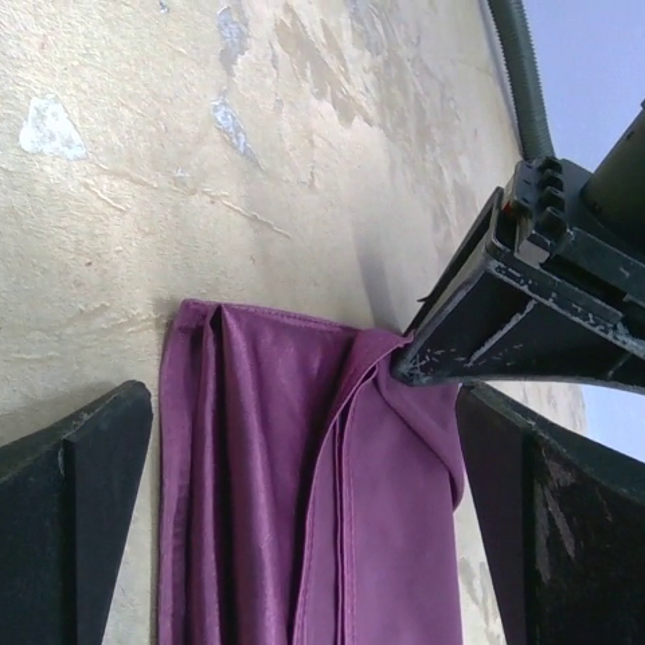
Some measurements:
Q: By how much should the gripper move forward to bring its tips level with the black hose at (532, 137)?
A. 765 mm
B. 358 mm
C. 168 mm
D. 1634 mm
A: B. 358 mm
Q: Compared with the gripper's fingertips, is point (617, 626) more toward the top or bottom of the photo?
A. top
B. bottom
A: B. bottom
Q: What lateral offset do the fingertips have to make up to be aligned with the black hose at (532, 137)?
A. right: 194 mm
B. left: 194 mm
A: A. right: 194 mm
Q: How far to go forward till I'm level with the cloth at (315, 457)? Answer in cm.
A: 1.2 cm
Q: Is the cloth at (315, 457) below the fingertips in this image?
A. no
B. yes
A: B. yes
